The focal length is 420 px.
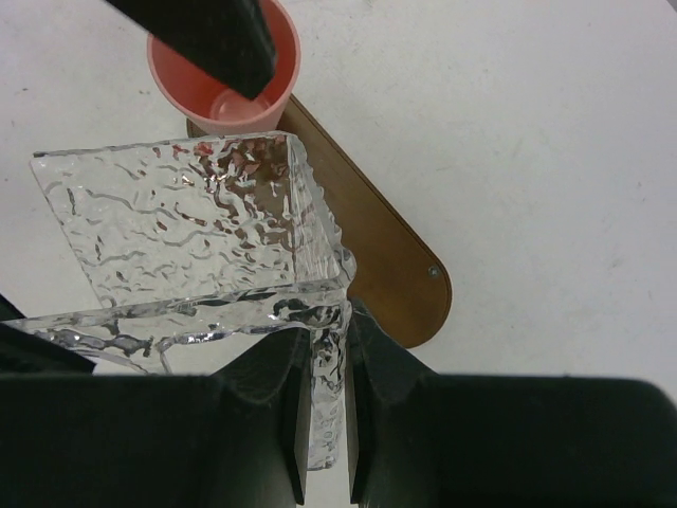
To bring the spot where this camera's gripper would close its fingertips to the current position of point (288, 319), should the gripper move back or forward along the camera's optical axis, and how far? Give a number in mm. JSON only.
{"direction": "back", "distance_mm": 52}

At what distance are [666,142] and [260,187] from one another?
1.646ft

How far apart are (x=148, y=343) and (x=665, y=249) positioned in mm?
547

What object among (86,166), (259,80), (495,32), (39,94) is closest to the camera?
(259,80)

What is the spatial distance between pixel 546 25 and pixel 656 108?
155 mm

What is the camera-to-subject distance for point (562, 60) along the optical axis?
0.44 m

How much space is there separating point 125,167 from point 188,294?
0.06m

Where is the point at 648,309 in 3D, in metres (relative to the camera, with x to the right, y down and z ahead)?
(0.345, 0.063, 0.454)

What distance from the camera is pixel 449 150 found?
421 millimetres

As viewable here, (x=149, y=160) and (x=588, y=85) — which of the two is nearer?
(x=149, y=160)

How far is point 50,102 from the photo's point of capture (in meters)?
0.37

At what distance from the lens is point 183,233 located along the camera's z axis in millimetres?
165

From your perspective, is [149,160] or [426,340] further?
[426,340]

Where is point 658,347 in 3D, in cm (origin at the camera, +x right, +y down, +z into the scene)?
(35.7, 10.5, 45.6)

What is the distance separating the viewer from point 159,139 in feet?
1.25

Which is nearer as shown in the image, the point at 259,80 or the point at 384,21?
the point at 259,80

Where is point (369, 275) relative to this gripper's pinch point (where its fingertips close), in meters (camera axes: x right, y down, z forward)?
(0.034, 0.003, 0.235)

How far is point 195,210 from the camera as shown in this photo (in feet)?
0.53

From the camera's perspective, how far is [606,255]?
447mm

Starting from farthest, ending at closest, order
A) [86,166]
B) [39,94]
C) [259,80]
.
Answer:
[39,94] > [86,166] > [259,80]

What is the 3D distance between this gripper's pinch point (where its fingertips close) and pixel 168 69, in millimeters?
198

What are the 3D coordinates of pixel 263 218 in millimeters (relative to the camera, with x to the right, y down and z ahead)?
(-30, -14, 171)

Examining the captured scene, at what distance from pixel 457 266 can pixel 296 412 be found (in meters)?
0.37

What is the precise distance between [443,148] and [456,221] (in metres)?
0.07

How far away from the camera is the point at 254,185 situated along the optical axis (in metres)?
0.16

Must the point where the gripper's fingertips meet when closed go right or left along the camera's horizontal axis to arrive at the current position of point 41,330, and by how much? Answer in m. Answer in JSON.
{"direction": "left", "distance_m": 0.059}

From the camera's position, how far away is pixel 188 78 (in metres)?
0.30
